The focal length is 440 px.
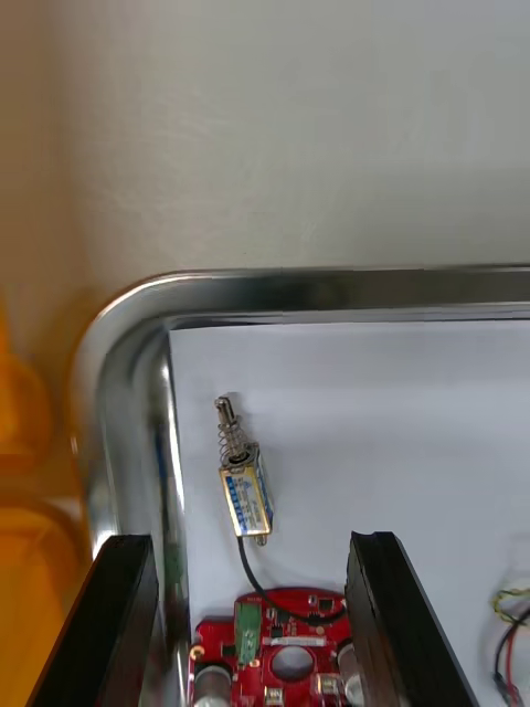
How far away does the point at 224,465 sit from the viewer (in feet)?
0.518

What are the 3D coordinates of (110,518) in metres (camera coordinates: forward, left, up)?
(0.141, 0.047, -0.058)

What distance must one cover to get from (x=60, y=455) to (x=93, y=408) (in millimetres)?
48

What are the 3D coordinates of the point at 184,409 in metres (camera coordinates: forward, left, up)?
(0.161, 0.026, -0.025)

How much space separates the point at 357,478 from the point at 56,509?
12.1cm

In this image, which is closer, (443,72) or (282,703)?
(443,72)

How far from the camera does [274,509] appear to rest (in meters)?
0.175

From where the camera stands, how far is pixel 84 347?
0.126 metres

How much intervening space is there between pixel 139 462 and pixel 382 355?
9.5cm

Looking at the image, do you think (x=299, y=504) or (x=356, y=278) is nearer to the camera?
(x=356, y=278)

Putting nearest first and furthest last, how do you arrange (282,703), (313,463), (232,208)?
(232,208), (313,463), (282,703)

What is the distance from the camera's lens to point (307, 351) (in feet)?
0.515

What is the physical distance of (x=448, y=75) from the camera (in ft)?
0.447

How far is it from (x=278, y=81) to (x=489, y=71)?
67 mm

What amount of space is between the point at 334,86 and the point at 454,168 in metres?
0.048

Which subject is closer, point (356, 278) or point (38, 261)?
point (356, 278)

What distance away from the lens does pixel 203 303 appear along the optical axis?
12.2cm

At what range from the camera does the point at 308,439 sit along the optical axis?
167mm

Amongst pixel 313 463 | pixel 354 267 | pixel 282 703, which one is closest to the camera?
pixel 354 267

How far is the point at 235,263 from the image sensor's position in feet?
0.489

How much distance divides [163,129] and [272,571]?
17.5 cm

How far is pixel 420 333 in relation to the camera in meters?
0.157

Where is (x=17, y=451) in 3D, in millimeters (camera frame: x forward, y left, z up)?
(161, 89, -41)
